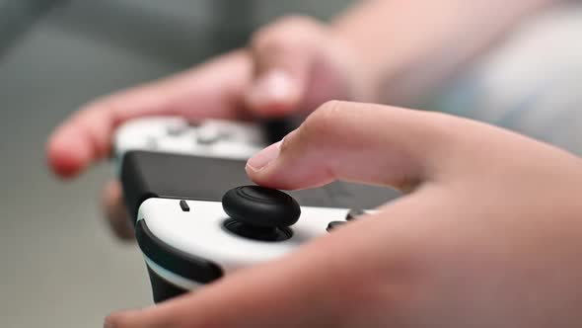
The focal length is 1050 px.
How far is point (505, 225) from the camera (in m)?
0.213
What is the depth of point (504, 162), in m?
0.222
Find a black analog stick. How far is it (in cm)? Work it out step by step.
Location: (259, 212)
Edge pixels: (222, 205), (297, 219)
Size in the image = √((297 − 222)² + (219 − 205)²) = 76 px
Physical size ≈ 1.8 cm
Depth = focal length × physical size ÷ size in the image = 1050 × 1.8 ÷ 76 = 24.9 cm
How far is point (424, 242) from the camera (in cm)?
20.9
